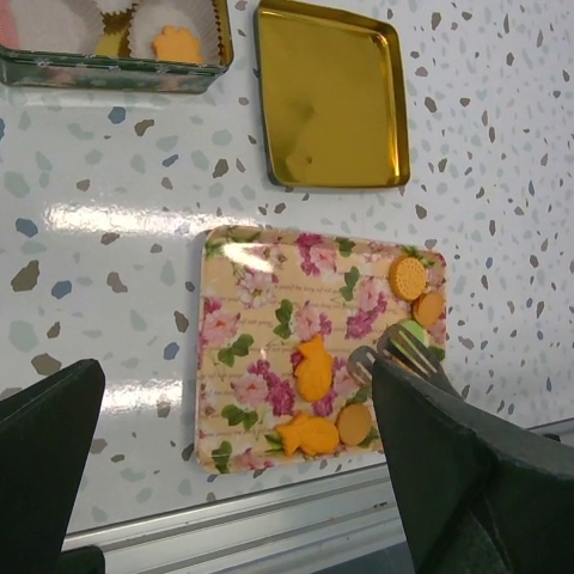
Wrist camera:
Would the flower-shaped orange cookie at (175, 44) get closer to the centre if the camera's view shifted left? yes
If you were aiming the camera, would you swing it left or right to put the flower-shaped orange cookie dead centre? left
